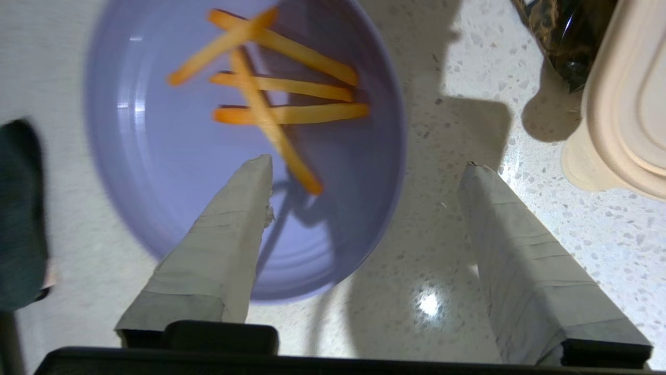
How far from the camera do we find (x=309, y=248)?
0.210 m

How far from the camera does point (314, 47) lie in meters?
0.184

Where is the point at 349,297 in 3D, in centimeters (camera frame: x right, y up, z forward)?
(1.0, -6.9, 21.4)

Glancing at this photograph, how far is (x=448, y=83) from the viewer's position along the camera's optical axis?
0.173 meters

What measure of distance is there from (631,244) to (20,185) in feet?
1.307

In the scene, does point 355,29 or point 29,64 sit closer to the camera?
point 355,29

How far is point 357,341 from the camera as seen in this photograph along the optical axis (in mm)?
221

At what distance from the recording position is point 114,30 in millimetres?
198

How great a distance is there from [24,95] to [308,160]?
0.694 ft

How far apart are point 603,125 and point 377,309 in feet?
0.501

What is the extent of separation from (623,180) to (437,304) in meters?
0.118

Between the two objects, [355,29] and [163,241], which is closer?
[355,29]

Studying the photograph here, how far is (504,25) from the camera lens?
0.525 ft

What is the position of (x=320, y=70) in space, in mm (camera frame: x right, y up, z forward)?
(-7, 66, 186)

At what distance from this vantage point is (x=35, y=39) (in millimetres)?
217

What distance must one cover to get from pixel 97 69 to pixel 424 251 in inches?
8.90

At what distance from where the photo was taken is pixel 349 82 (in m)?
0.183

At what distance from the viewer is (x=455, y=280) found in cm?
19.8

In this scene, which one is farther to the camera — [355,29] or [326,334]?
[326,334]

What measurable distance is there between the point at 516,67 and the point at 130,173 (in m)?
0.239

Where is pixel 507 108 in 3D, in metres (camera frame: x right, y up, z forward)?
(0.089, 0.042, 0.169)
